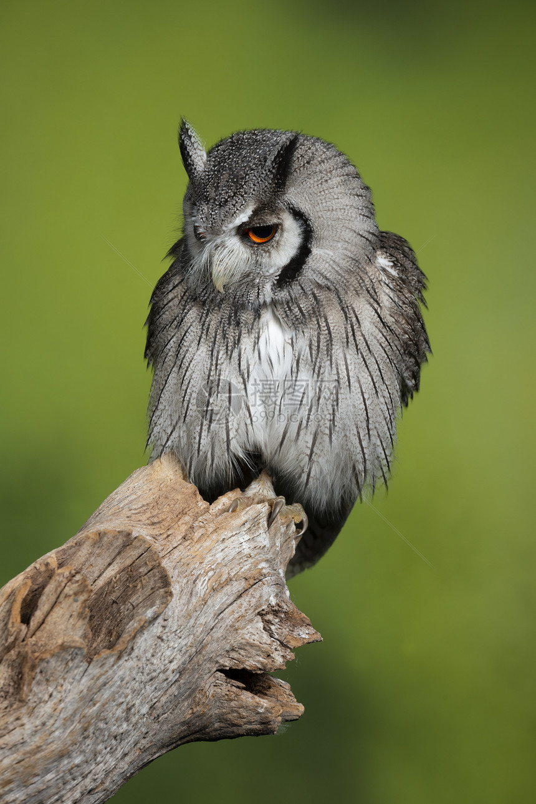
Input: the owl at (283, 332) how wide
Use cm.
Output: ~12.1 centimeters
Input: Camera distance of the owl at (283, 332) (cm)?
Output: ~41.7 centimeters
